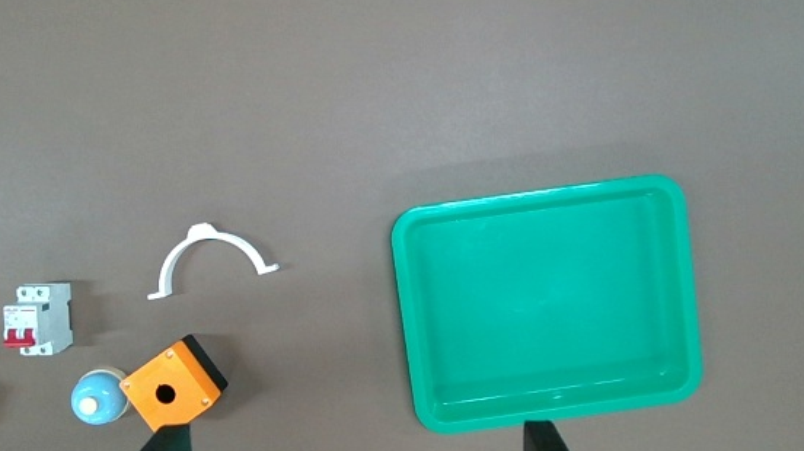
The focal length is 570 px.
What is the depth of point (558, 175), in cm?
64.8
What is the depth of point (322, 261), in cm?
65.5
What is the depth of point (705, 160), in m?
0.647
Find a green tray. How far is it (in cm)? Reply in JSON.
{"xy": [548, 301], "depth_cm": 65.7}
